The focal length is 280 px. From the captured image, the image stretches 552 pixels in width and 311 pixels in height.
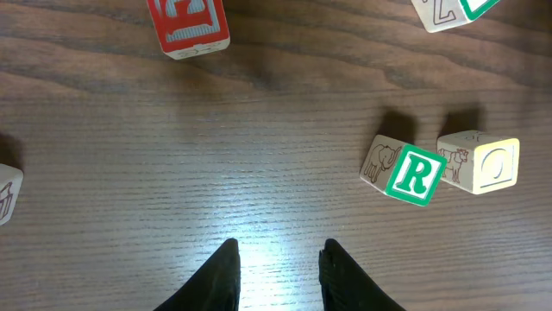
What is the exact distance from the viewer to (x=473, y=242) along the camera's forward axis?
211mm

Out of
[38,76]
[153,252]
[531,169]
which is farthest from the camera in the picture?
[531,169]

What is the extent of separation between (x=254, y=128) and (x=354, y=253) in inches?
4.39

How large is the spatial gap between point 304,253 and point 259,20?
0.14 m

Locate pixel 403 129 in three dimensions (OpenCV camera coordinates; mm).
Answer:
(80, -17, 177)

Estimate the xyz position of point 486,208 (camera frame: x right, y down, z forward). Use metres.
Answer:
(0.154, 0.039, 0.206)

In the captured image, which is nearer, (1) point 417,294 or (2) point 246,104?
(2) point 246,104

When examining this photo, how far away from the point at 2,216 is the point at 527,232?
0.35m

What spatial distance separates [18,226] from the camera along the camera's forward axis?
149 mm

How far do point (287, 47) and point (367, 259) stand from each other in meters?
0.15

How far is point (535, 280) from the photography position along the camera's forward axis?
234 millimetres

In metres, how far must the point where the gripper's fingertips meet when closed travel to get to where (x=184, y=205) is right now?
0.09

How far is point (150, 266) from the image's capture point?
6.61 inches

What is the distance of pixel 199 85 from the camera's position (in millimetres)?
149

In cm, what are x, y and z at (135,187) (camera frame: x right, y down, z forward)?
(-7.9, 1.7, 15.5)

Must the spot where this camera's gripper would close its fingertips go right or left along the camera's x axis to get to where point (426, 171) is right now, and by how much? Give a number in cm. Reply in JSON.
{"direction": "right", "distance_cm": 8.2}

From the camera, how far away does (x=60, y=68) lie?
135 mm

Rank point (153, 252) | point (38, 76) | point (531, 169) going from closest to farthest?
point (38, 76) → point (153, 252) → point (531, 169)

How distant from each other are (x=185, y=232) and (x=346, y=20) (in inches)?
6.03

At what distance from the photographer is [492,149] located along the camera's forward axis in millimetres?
157

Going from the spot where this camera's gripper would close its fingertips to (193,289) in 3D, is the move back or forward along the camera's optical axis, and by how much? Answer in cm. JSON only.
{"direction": "back", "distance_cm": 3.1}

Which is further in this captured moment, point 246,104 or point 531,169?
point 531,169

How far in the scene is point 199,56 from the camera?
0.478ft

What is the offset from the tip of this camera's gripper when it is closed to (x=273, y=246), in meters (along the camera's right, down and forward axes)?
(-0.002, 0.025, 0.085)

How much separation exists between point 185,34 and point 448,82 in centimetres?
15.8

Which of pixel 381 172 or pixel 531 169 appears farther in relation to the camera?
pixel 531 169

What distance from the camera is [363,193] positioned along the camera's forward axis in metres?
0.18
